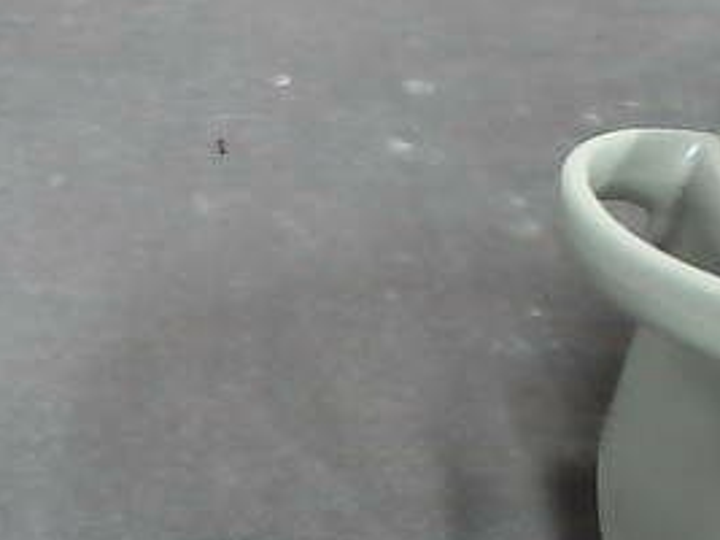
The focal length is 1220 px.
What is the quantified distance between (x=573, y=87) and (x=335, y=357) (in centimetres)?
26.9

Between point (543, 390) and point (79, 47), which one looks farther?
point (79, 47)

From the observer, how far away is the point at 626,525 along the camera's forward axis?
261mm

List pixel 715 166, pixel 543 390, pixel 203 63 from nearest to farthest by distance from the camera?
1. pixel 715 166
2. pixel 543 390
3. pixel 203 63

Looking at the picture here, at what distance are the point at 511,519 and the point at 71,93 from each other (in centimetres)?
30.9

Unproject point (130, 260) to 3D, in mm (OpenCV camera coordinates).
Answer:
(-79, -3, 418)

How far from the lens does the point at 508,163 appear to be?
0.522 metres

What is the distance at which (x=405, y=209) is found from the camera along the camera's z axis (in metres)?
0.474

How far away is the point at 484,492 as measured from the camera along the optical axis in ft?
1.090

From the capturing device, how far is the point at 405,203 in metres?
0.479

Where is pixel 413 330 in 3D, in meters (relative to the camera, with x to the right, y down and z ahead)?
(0.017, 0.020, 0.398)

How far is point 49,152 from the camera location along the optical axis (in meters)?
0.485

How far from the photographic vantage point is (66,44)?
1.935 feet

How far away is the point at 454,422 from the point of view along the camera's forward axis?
0.358m

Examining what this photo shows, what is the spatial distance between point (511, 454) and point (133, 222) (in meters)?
0.171

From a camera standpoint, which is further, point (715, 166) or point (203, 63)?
point (203, 63)

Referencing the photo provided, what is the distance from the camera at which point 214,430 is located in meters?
0.340

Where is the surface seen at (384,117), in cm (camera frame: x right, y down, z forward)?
(1.0, -6.7, 55.0)

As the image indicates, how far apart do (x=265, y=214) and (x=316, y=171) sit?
4.6 cm

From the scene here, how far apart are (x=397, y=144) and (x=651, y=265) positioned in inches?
13.32

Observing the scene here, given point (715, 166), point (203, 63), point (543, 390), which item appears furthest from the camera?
point (203, 63)

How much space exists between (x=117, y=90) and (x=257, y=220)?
0.133m
